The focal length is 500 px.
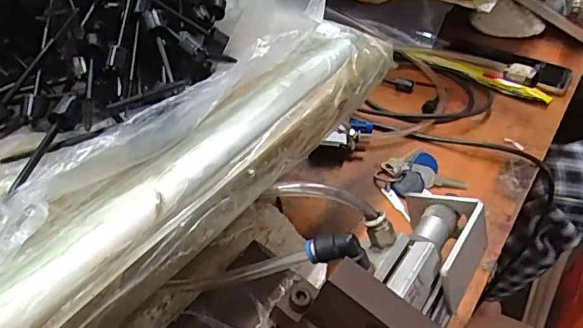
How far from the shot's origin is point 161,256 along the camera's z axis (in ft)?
0.75

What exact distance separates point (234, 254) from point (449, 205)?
15.5 centimetres

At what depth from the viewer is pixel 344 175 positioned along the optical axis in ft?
1.62

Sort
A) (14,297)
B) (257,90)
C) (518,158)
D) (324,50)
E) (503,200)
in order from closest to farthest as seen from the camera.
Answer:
(14,297)
(257,90)
(324,50)
(503,200)
(518,158)

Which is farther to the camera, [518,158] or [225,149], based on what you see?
[518,158]

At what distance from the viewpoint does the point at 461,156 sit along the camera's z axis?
0.53 meters

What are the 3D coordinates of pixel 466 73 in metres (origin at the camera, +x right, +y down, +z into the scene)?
(0.231, -0.119, 0.662)

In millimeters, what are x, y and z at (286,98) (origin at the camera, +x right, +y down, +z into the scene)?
(-3, -41, 312)

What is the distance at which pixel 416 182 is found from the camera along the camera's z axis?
47.1cm

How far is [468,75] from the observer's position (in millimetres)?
662

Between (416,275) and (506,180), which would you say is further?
(506,180)

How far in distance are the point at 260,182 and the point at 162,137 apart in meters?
0.06

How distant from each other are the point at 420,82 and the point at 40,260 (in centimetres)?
55.4

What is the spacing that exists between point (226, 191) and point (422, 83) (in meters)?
0.46

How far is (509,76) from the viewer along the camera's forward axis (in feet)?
1.99

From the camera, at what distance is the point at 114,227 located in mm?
217

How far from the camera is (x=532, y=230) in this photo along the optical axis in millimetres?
681

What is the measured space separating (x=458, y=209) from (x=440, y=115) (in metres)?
0.23

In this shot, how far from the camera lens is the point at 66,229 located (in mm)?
219

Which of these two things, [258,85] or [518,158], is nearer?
[258,85]

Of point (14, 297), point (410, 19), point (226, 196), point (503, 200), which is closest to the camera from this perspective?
point (14, 297)

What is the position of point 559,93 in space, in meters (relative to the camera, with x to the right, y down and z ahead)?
(0.339, -0.089, 0.632)

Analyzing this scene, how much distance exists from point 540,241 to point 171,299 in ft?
1.90
